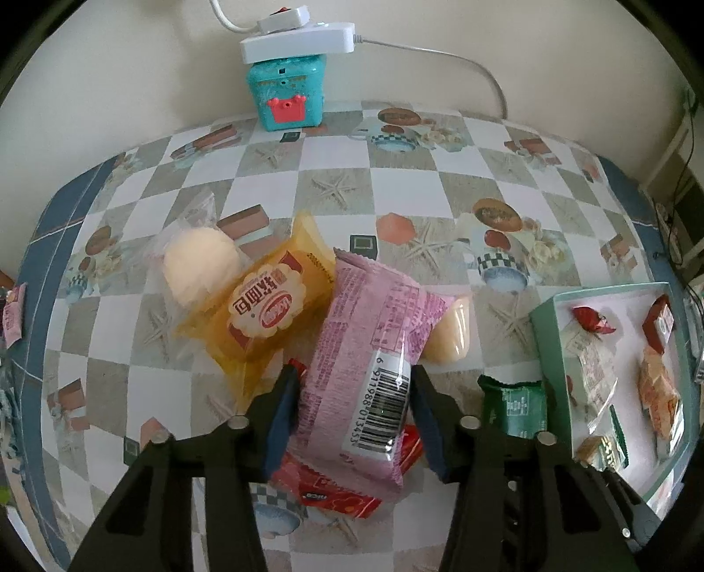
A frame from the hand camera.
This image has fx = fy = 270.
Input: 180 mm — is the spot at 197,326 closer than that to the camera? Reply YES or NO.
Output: YES.
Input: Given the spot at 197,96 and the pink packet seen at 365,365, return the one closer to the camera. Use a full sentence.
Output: In the comparison between the spot at 197,96 and the pink packet seen at 365,365, the closer to the camera is the pink packet seen at 365,365.
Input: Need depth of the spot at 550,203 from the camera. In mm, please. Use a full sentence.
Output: In camera coordinates, the spot at 550,203 has a depth of 225 mm.
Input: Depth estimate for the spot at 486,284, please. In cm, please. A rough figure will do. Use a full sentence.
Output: Looking through the camera, the spot at 486,284 is about 19 cm away.
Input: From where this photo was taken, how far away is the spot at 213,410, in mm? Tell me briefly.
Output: The spot at 213,410 is at a depth of 149 mm.
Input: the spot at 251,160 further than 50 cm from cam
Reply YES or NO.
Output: NO.
